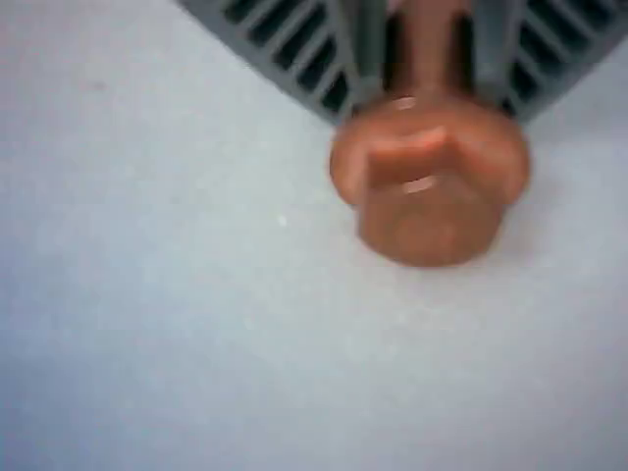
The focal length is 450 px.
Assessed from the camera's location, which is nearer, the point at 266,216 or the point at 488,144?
the point at 488,144

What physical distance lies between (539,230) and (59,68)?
122 millimetres

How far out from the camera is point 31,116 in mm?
102

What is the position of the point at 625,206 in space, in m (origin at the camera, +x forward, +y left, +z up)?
(0.114, -0.082, 0.006)

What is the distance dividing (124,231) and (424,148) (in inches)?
3.09

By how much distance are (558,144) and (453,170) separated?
51 millimetres

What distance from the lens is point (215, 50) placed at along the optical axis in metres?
0.095

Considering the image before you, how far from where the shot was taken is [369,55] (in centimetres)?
8.0

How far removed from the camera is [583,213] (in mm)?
115

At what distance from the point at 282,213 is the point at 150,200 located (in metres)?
0.033

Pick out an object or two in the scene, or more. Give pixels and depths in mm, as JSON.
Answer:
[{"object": "copper bolt", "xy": [427, 181], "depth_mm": 74}]

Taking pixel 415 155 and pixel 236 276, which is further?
pixel 236 276

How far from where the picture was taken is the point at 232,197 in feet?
0.365

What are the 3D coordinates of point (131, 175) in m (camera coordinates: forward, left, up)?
(0.108, 0.041, 0.013)

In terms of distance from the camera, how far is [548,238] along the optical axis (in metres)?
0.118

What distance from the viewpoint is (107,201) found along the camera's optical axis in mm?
111

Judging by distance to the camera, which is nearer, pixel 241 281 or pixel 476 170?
pixel 476 170

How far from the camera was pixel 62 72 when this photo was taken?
0.320 ft
